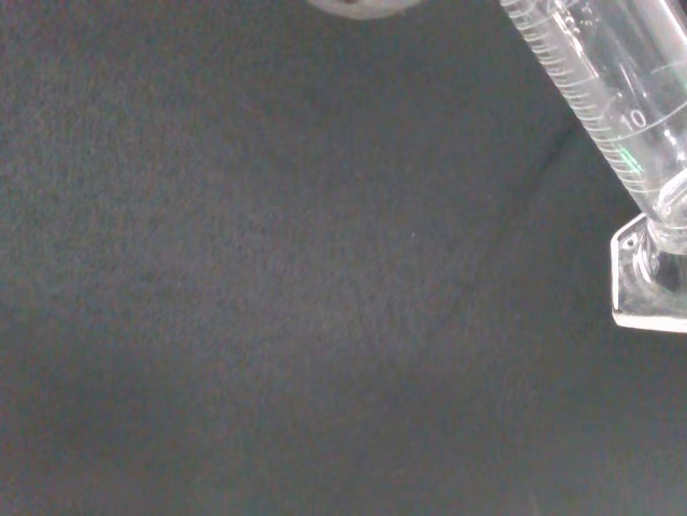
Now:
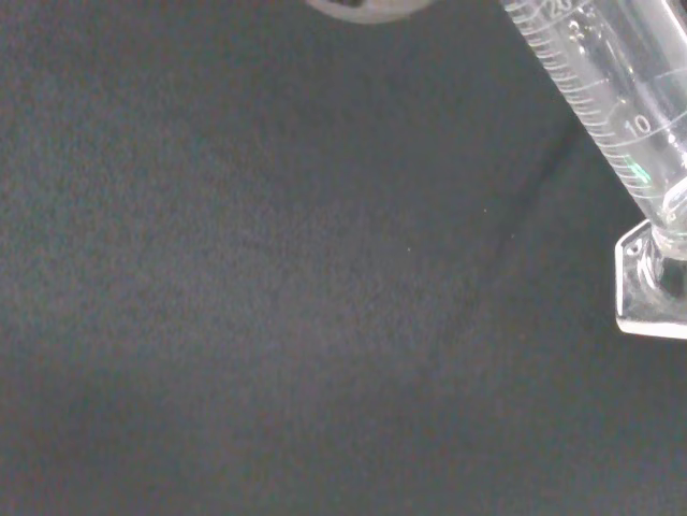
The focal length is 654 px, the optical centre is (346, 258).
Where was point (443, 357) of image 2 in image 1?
[441, 337]
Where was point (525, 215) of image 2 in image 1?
[527, 202]
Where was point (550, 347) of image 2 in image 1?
[542, 328]
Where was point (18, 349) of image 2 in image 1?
[21, 331]
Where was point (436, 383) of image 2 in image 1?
[432, 362]
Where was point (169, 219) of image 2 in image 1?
[175, 204]
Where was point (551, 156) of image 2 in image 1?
[556, 145]
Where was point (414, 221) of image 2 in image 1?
[420, 208]
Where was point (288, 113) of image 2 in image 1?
[298, 99]
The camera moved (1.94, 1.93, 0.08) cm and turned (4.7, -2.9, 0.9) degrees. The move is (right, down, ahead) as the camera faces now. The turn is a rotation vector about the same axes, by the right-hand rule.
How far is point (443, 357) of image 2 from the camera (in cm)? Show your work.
Same point in image 1: (441, 337)
Lens distortion: small
Without the rotation = (441, 337) rotated by (-4.7, 2.9, -0.9) degrees = (478, 391)
Disparity in x = 478 − 443 = 35 px
Pixels from centre = 478 − 346 = 132 px
Depth = (focal length × move right − pixels from centre × move ahead) / disparity = (654 × 1.94 − 132 × 0.08) / 35 = (1268.76 − 10.56) / 35 = 1258.2 / 35 = 35.9 cm
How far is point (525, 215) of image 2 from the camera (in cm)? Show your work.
Same point in image 1: (527, 202)
Lens distortion: small
Without the rotation = (527, 202) rotated by (-4.7, 2.9, -0.9) degrees = (562, 252)
Disparity in x = 562 − 525 = 37 px
Pixels from centre = 562 − 346 = 216 px
Depth = (focal length × move right − pixels from centre × move ahead) / disparity = (654 × 1.94 − 216 × 0.08) / 37 = (1268.76 − 17.28) / 37 = 1251.48 / 37 = 33.8 cm
